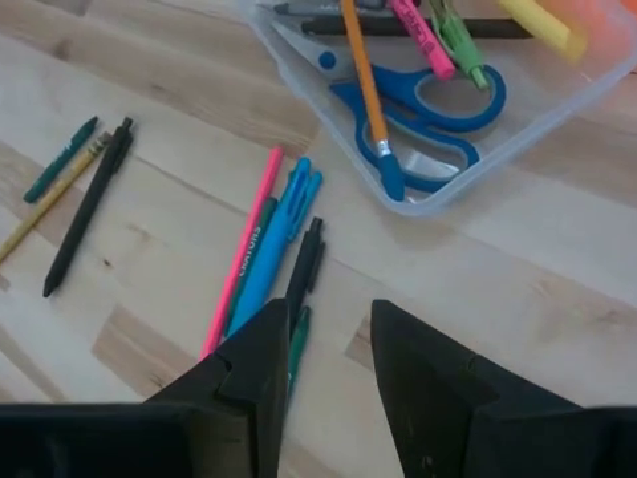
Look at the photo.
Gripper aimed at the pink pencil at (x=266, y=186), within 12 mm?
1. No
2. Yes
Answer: 1. No
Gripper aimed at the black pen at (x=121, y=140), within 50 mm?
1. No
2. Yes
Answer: 1. No
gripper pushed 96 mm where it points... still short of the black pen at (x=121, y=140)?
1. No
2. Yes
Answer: 2. Yes
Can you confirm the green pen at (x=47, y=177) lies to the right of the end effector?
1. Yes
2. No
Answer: 2. No
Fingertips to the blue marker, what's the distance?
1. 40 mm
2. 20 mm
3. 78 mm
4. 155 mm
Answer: 4. 155 mm
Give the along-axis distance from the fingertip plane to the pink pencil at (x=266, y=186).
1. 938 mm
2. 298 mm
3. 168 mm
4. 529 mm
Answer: 3. 168 mm
